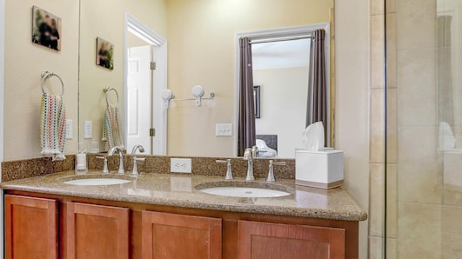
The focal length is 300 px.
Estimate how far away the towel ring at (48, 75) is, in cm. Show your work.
Endpoints: (43, 71), (62, 96)
Physical size ≈ 17.9 cm
Size in the image = √((62 − 43)² + (96 − 71)²) = 31 px
Depth = focal length × physical size ÷ size in the image = 300 × 17.9 ÷ 31 = 173.2 cm
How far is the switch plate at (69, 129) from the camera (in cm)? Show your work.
Endpoints: (68, 118), (69, 139)
Physical size ≈ 13.6 cm
Size in the image = √((69 − 68)² + (139 − 118)²) = 21 px
Depth = focal length × physical size ÷ size in the image = 300 × 13.6 ÷ 21 = 194.3 cm
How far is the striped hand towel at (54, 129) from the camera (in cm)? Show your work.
Endpoints: (54, 94), (52, 157)
Physical size ≈ 35.0 cm
Size in the image = √((54 − 52)² + (157 − 94)²) = 63 px
Depth = focal length × physical size ÷ size in the image = 300 × 35.0 ÷ 63 = 166.7 cm
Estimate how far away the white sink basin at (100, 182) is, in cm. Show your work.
Endpoints: (63, 182), (129, 182)
Physical size ≈ 37.8 cm
Size in the image = 129 − 63 = 66 px
Depth = focal length × physical size ÷ size in the image = 300 × 37.8 ÷ 66 = 171.8 cm
